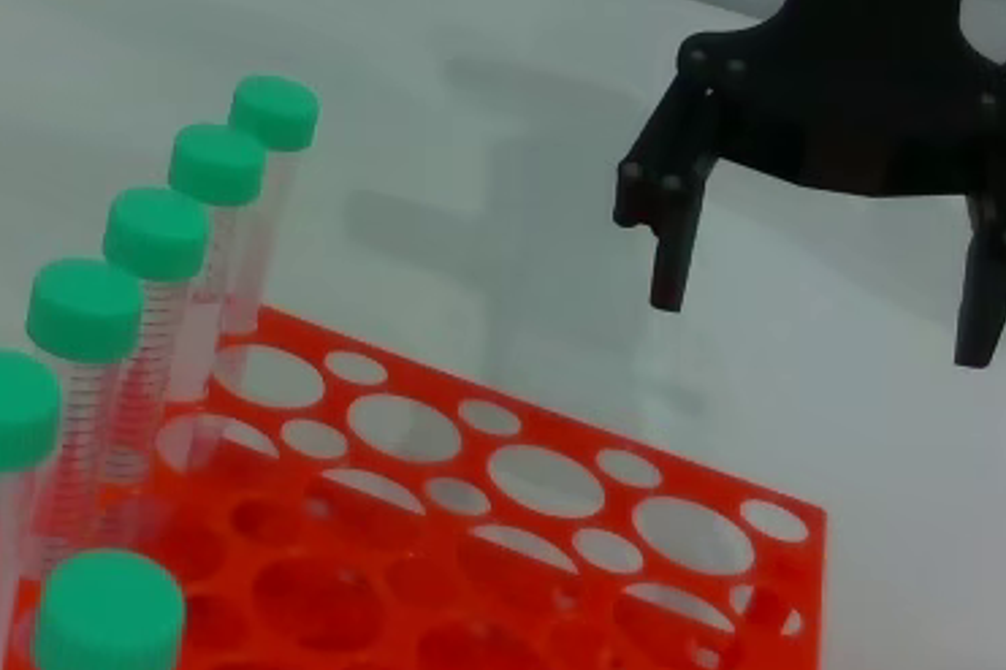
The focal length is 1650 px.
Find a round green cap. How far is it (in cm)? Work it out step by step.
Location: (107, 641)
Endpoints: (36, 627), (183, 627)
Apparent size = 183 - 36 = 147 px
True size ≈ 2.1 cm
Distance = focal length · true size / apparent size = 1650 · 2.1 / 147 = 23.6 cm
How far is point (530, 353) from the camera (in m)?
0.559
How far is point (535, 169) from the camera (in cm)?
68.3
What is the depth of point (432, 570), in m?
0.361
